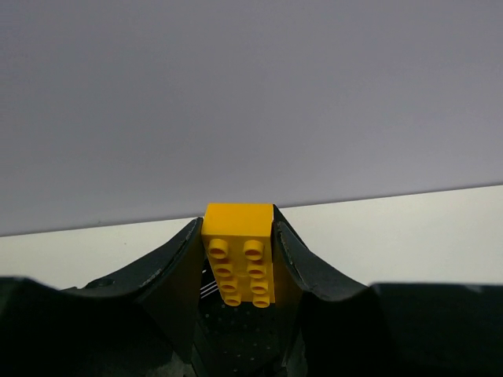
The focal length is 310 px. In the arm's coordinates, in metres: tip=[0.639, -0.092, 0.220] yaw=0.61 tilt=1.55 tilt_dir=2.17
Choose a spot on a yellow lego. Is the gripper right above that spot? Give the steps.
Yellow lego: pixel (237, 254)
Spot straight below the gripper: (238, 226)
Gap right in the picture ≈ 0.000 m
Gap up in the picture ≈ -0.016 m
Picture right, in the arm's axes = (cos(yaw), sin(yaw)) = (cos(0.61), sin(0.61)) = (0.820, 0.573)
Picture up, in the arm's axes = (-sin(yaw), cos(yaw)) = (-0.573, 0.820)
Move = gap right × picture right + gap up × picture up = 0.000 × (0.820, 0.573) + (-0.016) × (-0.573, 0.820) = (0.009, -0.013) m
Target = tip + move = (0.639, -0.092) + (0.009, -0.013) = (0.648, -0.105) m
Length of the move = √(0.009² + (-0.013)²) = 0.016 m
Lined up (within 0.02 m)? 0.016 < 0.02, so yes
